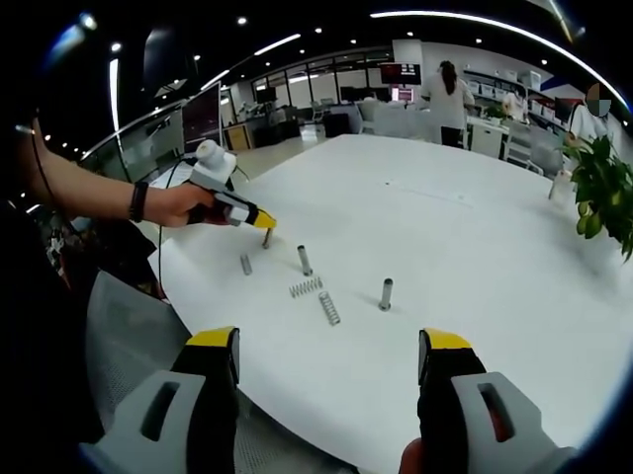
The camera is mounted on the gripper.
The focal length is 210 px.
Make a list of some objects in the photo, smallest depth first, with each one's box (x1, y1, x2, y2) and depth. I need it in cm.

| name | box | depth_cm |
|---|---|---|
| metal bolt | [379, 278, 394, 311] | 27.5 |
| metal spring | [318, 291, 341, 326] | 30.5 |
| metal spring | [289, 276, 323, 298] | 33.3 |
| metal bolt | [298, 245, 313, 276] | 34.4 |
| black monitor | [380, 63, 421, 85] | 236.1 |
| black monitor | [340, 86, 360, 102] | 415.3 |
| black monitor | [256, 88, 277, 104] | 424.9 |
| white office chair | [311, 102, 324, 124] | 477.7 |

